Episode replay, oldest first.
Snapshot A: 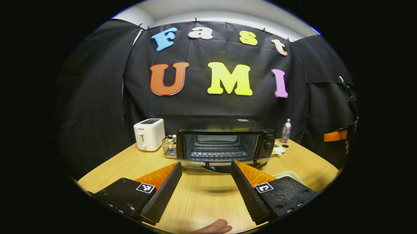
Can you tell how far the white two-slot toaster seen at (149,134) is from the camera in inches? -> 16.8 inches
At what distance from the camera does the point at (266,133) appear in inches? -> 11.0 inches
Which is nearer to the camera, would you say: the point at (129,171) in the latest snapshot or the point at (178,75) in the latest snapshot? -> the point at (129,171) in the latest snapshot
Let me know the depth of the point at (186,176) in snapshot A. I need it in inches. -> 12.2 inches
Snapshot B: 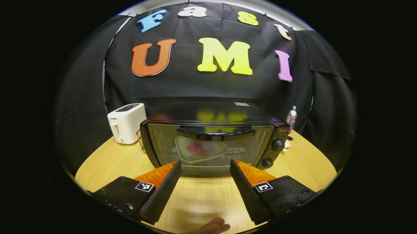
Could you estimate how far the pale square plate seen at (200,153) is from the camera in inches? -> 7.9 inches
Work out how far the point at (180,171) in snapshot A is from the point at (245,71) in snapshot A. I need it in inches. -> 31.0 inches
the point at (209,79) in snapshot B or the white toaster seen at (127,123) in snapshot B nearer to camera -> the white toaster seen at (127,123) in snapshot B
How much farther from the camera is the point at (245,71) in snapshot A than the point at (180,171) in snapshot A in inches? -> 20.7 inches
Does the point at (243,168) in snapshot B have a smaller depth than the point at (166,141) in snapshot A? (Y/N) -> Y
